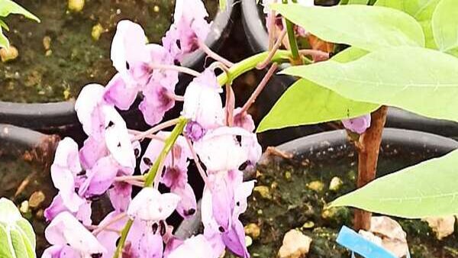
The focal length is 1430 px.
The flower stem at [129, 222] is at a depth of 57.8 cm.
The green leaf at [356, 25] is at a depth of 50.6 cm.
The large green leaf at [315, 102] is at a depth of 58.3 cm.
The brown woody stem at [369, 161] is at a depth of 69.3 cm.
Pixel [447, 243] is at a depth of 87.1 cm.
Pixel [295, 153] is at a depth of 89.6 cm.
